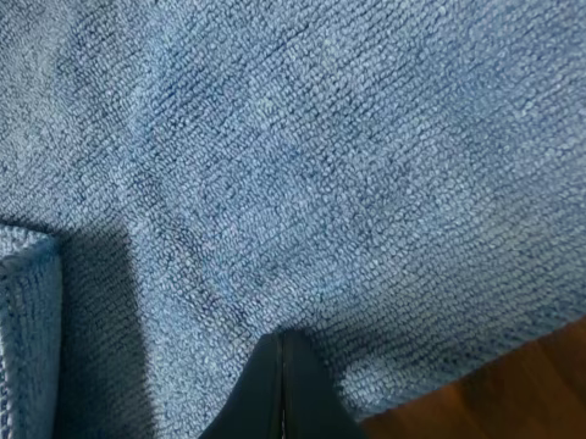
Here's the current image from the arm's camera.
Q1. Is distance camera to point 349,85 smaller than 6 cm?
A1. No.

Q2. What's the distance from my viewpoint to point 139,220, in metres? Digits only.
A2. 0.103

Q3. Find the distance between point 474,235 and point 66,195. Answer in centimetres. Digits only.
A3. 10.5

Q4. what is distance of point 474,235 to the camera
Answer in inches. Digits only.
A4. 3.4

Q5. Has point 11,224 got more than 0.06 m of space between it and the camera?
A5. Yes.

